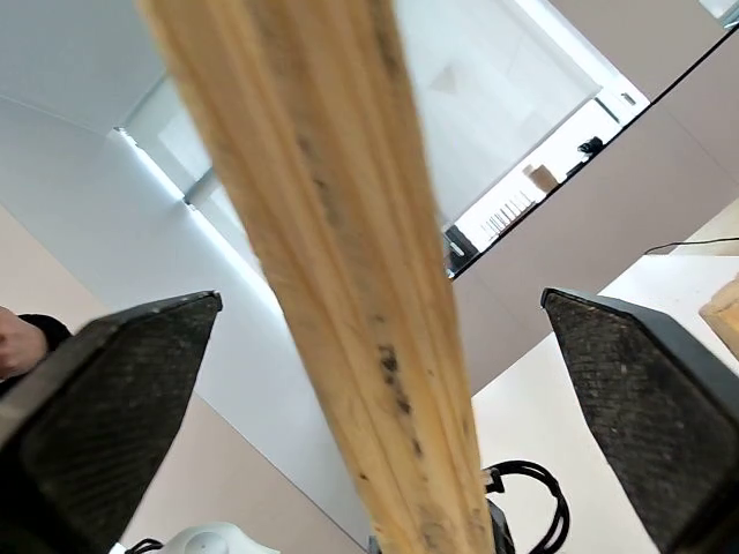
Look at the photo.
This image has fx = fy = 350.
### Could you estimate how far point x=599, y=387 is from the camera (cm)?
7.5 centimeters.

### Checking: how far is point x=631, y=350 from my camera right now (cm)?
Roughly 6.5 centimeters.

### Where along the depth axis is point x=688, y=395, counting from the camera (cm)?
The camera is 5.3 centimeters from point x=688, y=395.

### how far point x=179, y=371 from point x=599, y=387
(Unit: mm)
91 millimeters or so.

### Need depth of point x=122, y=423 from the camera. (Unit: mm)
That's 61 millimeters.

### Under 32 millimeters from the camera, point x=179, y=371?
No

